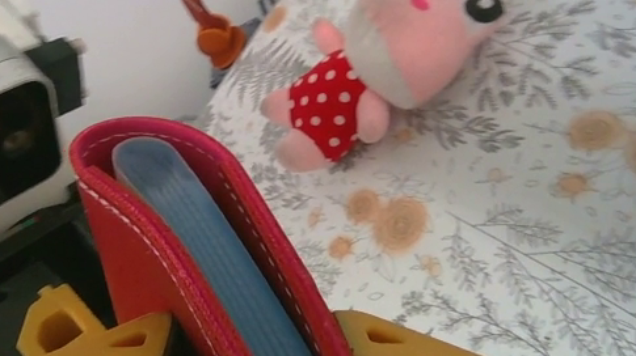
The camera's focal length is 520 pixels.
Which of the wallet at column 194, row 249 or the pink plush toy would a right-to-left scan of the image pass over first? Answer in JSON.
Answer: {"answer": "the pink plush toy"}
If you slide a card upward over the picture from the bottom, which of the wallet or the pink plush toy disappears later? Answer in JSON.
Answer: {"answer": "the pink plush toy"}
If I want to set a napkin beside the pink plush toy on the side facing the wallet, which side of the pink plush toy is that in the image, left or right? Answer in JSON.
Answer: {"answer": "left"}
